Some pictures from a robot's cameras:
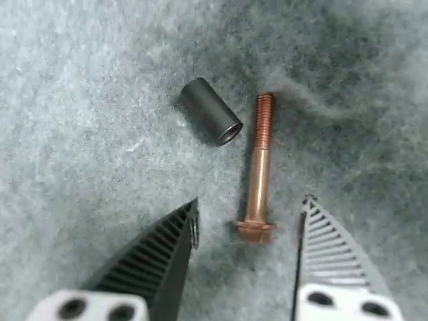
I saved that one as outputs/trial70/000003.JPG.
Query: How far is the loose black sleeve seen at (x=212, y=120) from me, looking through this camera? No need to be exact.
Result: about 6 inches
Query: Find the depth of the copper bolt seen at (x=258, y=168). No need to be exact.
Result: about 6 inches
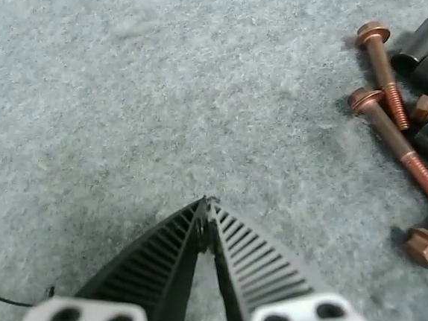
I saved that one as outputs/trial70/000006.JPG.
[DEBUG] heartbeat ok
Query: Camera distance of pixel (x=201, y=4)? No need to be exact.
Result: about 11 inches
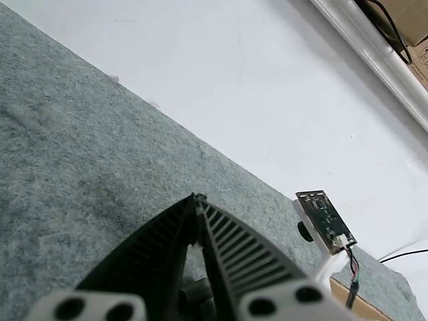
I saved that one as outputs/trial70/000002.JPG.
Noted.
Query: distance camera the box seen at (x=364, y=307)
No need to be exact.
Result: about 15 inches
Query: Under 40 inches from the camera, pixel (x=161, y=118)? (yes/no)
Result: yes
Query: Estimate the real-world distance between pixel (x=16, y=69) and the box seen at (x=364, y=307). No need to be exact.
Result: about 19 inches
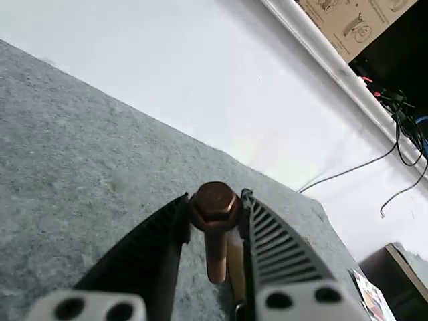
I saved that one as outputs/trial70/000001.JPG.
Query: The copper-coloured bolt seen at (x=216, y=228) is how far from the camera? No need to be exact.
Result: about 4 inches
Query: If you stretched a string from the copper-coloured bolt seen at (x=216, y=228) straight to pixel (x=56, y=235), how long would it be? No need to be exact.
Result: about 7 inches
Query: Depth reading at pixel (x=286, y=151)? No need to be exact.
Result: about 26 inches
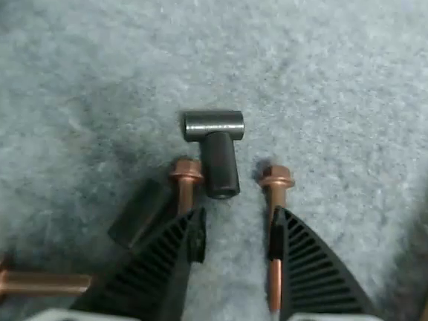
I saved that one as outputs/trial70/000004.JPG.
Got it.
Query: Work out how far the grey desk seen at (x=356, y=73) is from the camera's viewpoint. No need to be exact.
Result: about 10 inches
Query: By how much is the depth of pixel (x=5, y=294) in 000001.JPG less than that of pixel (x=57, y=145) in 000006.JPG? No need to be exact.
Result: 3 inches
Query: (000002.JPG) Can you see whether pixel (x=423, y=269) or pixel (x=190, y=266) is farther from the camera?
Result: pixel (x=423, y=269)
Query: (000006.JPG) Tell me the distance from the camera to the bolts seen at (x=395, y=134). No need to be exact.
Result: about 7 inches
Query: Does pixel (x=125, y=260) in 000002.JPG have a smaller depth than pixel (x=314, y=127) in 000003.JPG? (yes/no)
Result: yes
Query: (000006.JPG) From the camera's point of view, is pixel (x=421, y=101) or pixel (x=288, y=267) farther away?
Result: pixel (x=421, y=101)
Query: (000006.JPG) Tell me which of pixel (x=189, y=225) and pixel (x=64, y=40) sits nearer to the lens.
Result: pixel (x=189, y=225)
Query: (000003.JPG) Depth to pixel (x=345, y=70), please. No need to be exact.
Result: about 6 inches
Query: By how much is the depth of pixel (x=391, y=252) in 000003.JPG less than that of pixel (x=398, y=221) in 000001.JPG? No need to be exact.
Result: 35 inches
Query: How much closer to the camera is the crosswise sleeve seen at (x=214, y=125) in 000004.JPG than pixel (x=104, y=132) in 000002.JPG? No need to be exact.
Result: 5 inches
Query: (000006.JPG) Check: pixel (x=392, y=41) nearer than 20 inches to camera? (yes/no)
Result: yes
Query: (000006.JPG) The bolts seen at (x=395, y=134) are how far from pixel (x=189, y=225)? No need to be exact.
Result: about 5 inches
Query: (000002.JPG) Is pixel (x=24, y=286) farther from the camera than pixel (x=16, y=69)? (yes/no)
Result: no
